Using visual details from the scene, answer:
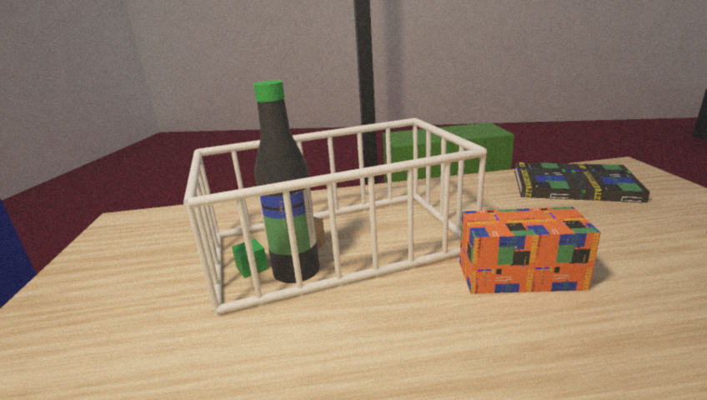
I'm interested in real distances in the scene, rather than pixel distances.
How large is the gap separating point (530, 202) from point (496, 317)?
0.29 metres

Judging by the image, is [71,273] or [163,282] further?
[71,273]

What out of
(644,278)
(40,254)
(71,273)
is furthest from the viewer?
(40,254)

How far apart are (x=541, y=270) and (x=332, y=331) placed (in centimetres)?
22.9

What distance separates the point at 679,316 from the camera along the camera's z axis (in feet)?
1.26

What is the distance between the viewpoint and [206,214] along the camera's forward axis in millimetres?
479

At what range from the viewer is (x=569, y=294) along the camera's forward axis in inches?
16.73

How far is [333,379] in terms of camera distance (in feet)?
1.13

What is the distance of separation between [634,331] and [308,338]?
310mm

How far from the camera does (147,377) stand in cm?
36.0

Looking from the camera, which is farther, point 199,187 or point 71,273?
point 71,273

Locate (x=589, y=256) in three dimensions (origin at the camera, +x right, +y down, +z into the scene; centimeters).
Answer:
(24.4, 5.8, 41.1)

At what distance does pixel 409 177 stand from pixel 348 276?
13.6cm

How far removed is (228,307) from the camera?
430 millimetres

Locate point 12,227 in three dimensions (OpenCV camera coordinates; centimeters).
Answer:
(-73.1, 6.0, 84.9)

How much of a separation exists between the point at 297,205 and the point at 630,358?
0.34 metres

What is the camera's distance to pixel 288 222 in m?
0.42

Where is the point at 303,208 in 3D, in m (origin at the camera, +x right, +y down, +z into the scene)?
(-0.057, 0.010, 0.448)

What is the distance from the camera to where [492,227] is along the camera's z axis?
42.1 cm

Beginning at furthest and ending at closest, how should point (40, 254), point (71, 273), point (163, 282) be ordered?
point (40, 254)
point (71, 273)
point (163, 282)

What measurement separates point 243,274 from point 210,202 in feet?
0.47

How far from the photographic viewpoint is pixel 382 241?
55.5cm
